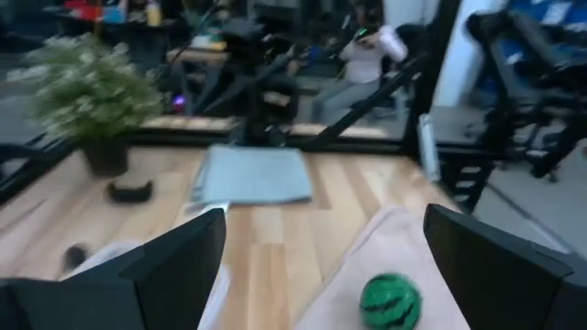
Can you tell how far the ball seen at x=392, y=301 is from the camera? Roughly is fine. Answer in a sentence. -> The ball seen at x=392, y=301 has a depth from the camera of 276 millimetres.
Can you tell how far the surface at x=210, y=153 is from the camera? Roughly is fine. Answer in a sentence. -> The surface at x=210, y=153 has a depth from the camera of 596 millimetres.
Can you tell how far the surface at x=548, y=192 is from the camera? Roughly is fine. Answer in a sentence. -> The surface at x=548, y=192 has a depth from the camera of 2497 millimetres.
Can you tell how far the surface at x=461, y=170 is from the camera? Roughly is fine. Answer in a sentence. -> The surface at x=461, y=170 has a depth from the camera of 755 millimetres.
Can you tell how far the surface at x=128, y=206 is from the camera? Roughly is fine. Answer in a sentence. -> The surface at x=128, y=206 has a depth from the camera of 446 millimetres.
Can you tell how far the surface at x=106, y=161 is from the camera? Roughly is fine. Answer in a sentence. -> The surface at x=106, y=161 has a depth from the camera of 495 millimetres.
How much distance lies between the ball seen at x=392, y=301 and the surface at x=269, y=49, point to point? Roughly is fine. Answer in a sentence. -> From the ball seen at x=392, y=301 to the surface at x=269, y=49 it is 353 millimetres.
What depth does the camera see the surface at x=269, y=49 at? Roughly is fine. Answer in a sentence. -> In camera coordinates, the surface at x=269, y=49 has a depth of 423 millimetres.
